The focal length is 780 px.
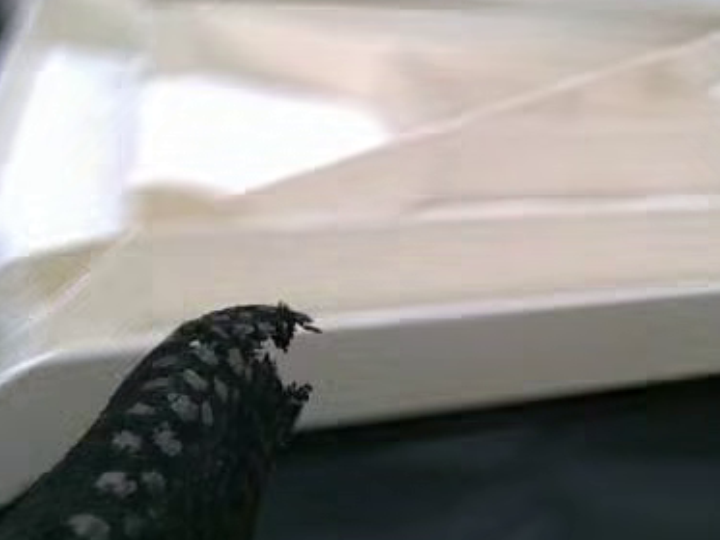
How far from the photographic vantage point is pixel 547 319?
198 millimetres

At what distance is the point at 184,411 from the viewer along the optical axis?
0.242 feet

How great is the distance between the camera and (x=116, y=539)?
61 mm

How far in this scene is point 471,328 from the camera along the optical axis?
19.6cm

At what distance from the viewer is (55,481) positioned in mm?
66

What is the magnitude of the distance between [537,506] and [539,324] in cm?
4.6

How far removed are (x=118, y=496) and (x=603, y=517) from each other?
0.147 metres

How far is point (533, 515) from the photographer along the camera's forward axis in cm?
18.3

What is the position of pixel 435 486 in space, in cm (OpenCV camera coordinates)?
(1.9, 5.4, 19.0)

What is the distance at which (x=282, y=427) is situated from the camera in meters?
0.093

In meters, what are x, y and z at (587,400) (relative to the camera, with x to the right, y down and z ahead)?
(0.064, 0.037, 0.211)

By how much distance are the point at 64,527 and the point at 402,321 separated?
13.5cm

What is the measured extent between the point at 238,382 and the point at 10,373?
0.100 metres

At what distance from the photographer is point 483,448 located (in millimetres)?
199

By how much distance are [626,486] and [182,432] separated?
148 mm

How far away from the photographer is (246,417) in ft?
0.271

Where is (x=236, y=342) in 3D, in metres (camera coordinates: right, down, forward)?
(-0.013, 0.008, 0.087)

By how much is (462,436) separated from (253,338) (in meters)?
0.124
